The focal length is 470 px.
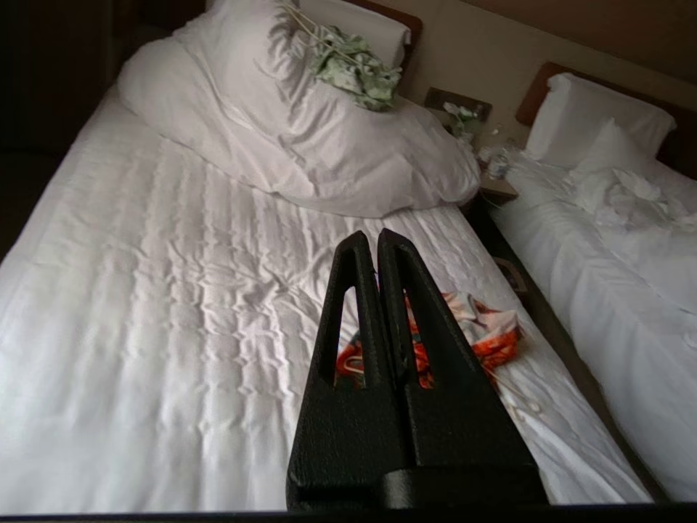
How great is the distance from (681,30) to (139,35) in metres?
2.42

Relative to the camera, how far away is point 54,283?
782mm

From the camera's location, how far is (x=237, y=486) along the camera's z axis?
0.61 m

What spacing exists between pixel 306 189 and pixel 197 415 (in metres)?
0.70

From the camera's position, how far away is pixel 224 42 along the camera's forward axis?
1.26 meters

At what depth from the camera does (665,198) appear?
1.90 metres

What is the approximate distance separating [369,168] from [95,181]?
2.223 feet

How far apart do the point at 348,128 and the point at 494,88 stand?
1299mm

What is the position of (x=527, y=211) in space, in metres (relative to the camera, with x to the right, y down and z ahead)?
(0.752, -0.214, 2.012)

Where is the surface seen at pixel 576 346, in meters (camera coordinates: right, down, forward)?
(0.794, 0.298, 1.658)

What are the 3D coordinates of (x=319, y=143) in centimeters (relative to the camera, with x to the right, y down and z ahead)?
(-7.8, -31.1, 123.5)

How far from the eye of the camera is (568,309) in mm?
1729

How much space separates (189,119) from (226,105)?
110 millimetres

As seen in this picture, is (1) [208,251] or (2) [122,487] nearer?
(2) [122,487]

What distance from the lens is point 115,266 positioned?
86.7 centimetres

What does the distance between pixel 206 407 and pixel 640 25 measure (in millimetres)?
2555

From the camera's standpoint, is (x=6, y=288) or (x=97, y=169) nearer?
(x=6, y=288)

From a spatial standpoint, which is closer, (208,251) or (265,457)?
(265,457)

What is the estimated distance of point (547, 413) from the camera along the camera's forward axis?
0.91 m

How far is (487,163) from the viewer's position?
2215 mm

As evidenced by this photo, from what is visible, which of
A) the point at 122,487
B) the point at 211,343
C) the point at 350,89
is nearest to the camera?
the point at 122,487

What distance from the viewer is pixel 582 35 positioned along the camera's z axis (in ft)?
7.19

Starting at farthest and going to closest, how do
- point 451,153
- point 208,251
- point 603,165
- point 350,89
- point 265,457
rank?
point 603,165, point 451,153, point 350,89, point 208,251, point 265,457
